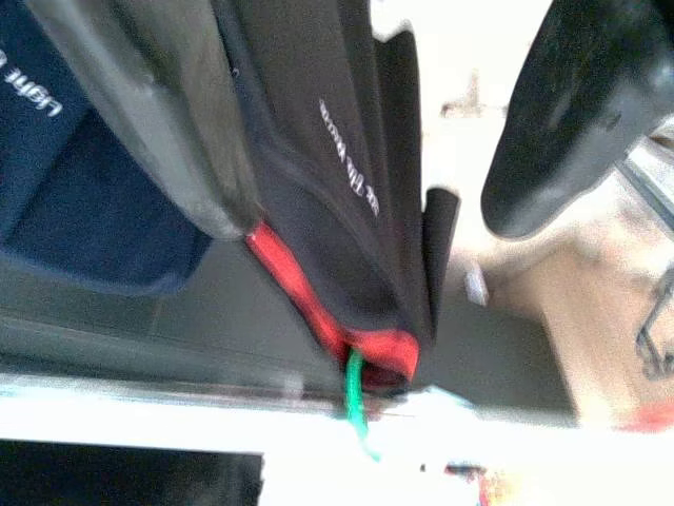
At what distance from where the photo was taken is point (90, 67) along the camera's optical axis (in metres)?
0.055

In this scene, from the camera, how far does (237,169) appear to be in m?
0.083

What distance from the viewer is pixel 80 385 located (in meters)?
0.151

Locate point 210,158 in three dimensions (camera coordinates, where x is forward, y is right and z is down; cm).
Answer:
(6.8, -2.1, -1.7)

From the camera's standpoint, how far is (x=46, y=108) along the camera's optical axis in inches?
9.66

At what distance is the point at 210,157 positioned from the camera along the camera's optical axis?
68mm

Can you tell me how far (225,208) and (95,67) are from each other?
3.2 cm

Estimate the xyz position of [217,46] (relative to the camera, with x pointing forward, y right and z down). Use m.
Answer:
(0.072, -0.021, -0.037)

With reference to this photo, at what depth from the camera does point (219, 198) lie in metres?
0.077

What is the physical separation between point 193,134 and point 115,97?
0.44 inches

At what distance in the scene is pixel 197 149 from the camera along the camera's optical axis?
65 millimetres

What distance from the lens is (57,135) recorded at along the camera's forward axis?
25.2 centimetres

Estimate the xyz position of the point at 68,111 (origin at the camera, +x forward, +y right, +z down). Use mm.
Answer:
(252, -164, -91)

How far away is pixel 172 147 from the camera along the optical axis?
0.063m

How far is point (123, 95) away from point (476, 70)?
3.239ft
